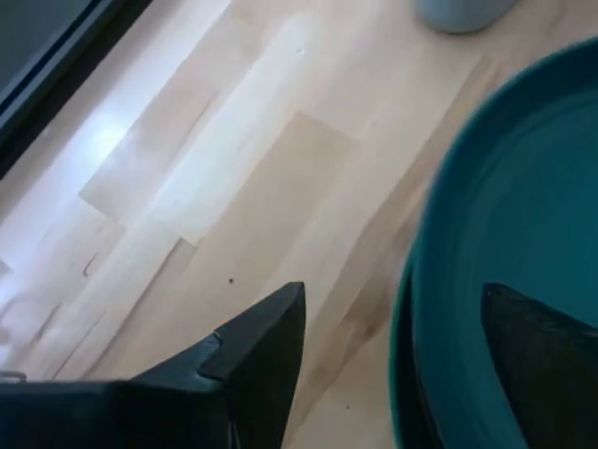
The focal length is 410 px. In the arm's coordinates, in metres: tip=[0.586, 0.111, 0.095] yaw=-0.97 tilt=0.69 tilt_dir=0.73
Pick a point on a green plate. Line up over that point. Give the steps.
Green plate: at (588, 211)
Going straight down, the gripper lands at: (398, 321)
Gap right in the picture ≈ 0.075 m
Gap up in the picture ≈ 0.041 m
Picture right, in the arm's axes = (cos(yaw), sin(yaw)) = (cos(-0.97), sin(-0.97)) = (0.565, -0.825)
Picture up, in the arm's axes = (-sin(yaw), cos(yaw)) = (0.825, 0.565)
Move = gap right × picture right + gap up × picture up = 0.075 × (0.565, -0.825) + 0.041 × (0.825, 0.565) = (0.076, -0.039) m
Target = tip + move = (0.586, 0.111) + (0.076, -0.039) = (0.662, 0.072) m
Distance to move = √(0.076² + (-0.039)²) = 0.085 m
Already lined up (within 0.02 m)? 0.085 ≥ 0.02, so no
